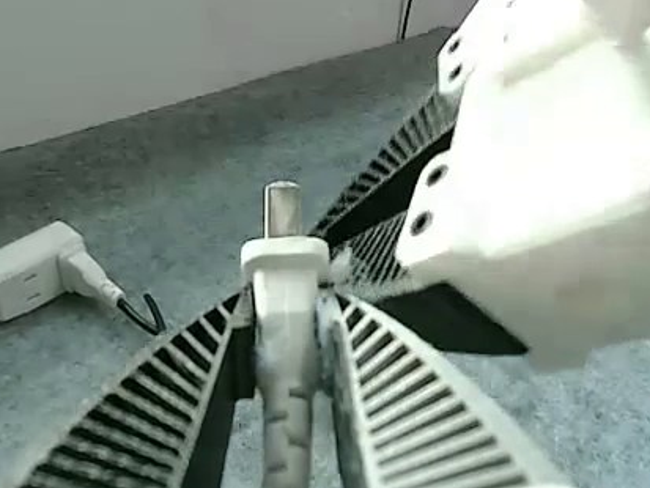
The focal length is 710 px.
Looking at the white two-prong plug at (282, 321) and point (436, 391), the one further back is the white two-prong plug at (282, 321).
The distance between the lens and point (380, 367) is 10.7 centimeters.
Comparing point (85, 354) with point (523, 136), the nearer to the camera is point (523, 136).
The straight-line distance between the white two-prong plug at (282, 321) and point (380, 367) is 2.7 centimeters.
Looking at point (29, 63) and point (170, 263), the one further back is point (29, 63).
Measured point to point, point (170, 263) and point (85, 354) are 7.5 centimeters apart.
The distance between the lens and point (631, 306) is 11.1 centimeters.
